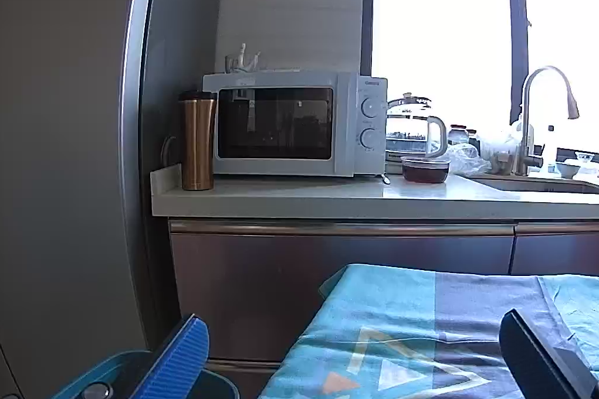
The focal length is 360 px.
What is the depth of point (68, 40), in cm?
44.4
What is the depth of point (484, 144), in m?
1.201
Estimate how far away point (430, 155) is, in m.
1.093
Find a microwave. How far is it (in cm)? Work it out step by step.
Pixel: (280, 122)
Endpoints: (293, 174), (295, 70)
Apparent span = √((295 − 293)² + (174 − 70)²) = 104 px
True span ≈ 24.4 cm
Depth = focal length × true span / apparent span = 360 × 24.4 / 104 = 84.5 cm
